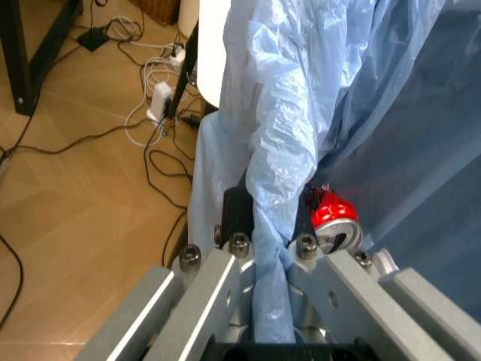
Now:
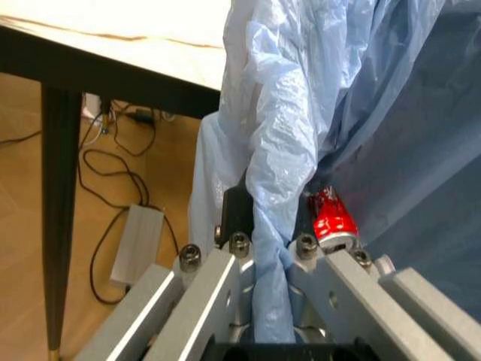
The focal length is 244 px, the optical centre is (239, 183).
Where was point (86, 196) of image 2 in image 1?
[154, 194]
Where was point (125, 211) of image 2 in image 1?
[186, 211]
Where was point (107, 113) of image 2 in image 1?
[170, 118]
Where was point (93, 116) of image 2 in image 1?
[157, 119]
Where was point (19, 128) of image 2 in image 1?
[96, 125]
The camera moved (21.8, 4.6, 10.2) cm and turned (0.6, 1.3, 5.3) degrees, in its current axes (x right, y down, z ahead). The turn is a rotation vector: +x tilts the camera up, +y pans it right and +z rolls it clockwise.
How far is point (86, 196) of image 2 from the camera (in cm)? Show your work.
Match in image 1: (154, 194)
Lens distortion: small
Without the rotation = (154, 194) rotated by (-0.6, -1.3, -5.3) degrees = (149, 205)
Parallax in x = 149 - 86 = 63 px
Pixels from centre = 149 - 239 = -90 px
Depth = (focal length * move right - pixels from centre * move ahead) / parallax = (244 * 21.8 - (-90) * 10.2) / 63 = (5319.2 - (-918)) / 63 = 6237.2 / 63 = 99.0 cm
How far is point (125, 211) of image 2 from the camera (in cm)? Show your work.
Match in image 1: (186, 211)
Lens distortion: small, but non-square pixels can throw off triangulation
Estimated depth: about 100.6 cm
